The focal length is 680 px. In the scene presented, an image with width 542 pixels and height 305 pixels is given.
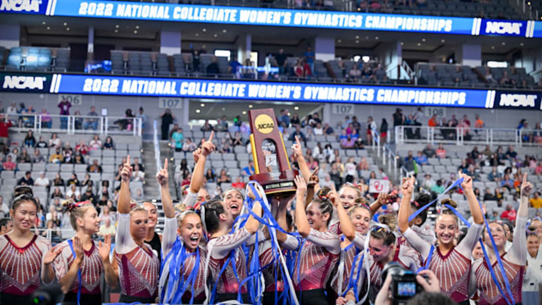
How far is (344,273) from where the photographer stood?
5918mm

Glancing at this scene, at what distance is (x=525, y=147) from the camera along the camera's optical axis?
23562 millimetres

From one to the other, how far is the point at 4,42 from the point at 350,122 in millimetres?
13633

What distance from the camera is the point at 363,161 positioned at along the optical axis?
2000cm

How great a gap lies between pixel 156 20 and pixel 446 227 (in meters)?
22.0

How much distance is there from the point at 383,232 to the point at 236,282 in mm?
1265

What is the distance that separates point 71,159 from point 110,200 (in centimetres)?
324

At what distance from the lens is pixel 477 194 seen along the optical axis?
1853cm

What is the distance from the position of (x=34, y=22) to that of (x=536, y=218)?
23.0 metres

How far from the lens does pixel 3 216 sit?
45.5 feet

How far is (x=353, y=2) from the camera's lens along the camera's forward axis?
90.3ft

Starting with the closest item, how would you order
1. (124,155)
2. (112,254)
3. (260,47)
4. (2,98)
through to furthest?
(112,254)
(124,155)
(2,98)
(260,47)

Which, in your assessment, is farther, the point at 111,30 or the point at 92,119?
the point at 111,30

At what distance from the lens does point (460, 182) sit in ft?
18.1

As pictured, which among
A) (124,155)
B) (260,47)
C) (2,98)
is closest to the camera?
(124,155)

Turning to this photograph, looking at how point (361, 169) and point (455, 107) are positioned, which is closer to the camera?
point (361, 169)

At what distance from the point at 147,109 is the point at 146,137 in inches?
83.6

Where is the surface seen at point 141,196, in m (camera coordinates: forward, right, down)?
(16.69, -3.16, 1.08)

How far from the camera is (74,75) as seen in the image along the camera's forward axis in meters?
24.1

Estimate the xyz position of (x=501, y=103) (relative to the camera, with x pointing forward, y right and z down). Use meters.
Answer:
(26.19, 8.86, -1.87)

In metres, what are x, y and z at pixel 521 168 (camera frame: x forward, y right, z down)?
(21.08, 7.75, 0.51)

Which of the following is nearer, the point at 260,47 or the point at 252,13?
the point at 252,13

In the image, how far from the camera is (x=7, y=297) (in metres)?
5.56
